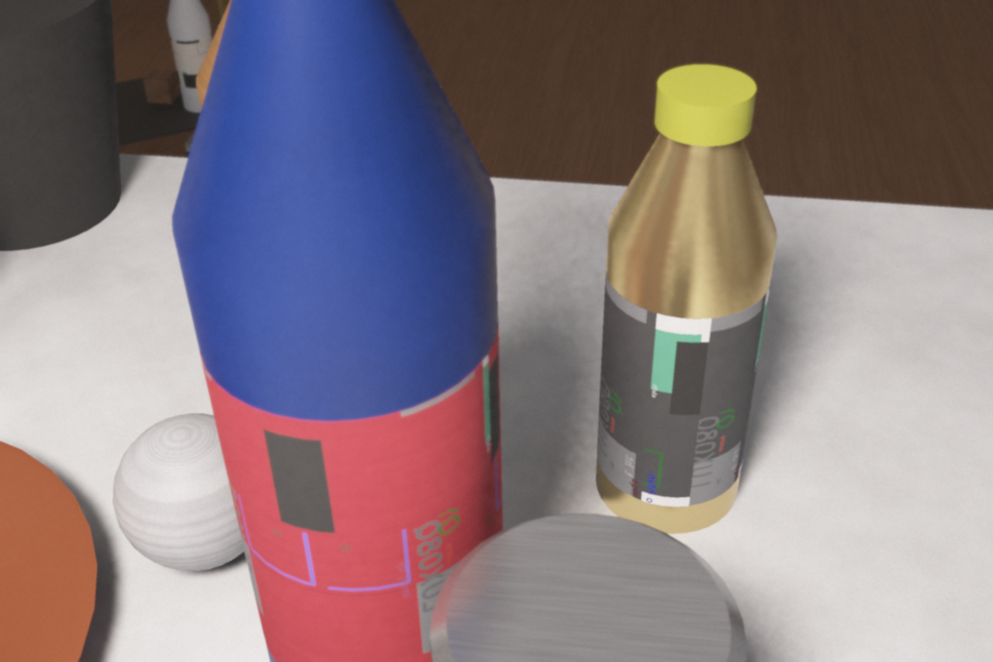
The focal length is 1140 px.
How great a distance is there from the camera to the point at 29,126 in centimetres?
54.9

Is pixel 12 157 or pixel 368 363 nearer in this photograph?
pixel 368 363

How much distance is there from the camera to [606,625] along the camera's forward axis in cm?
26.3

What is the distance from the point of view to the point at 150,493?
15.22 inches

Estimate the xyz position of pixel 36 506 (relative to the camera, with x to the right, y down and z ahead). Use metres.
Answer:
(-0.172, 0.066, 0.425)

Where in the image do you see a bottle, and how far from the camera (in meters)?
(684, 308), 0.367 meters

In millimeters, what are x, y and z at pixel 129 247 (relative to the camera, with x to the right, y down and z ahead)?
(-193, -44, 597)

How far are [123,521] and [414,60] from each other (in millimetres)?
227

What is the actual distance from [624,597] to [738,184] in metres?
0.15

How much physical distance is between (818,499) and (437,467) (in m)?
0.22

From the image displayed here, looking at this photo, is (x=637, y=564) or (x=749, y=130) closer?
(x=637, y=564)

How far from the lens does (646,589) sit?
271 mm

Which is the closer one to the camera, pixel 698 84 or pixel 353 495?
pixel 353 495

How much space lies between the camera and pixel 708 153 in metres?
0.35

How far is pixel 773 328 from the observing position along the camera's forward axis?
531 mm

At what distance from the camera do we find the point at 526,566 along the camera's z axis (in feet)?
0.91

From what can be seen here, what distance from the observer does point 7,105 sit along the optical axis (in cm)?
53.7

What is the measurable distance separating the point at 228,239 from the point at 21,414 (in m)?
0.30
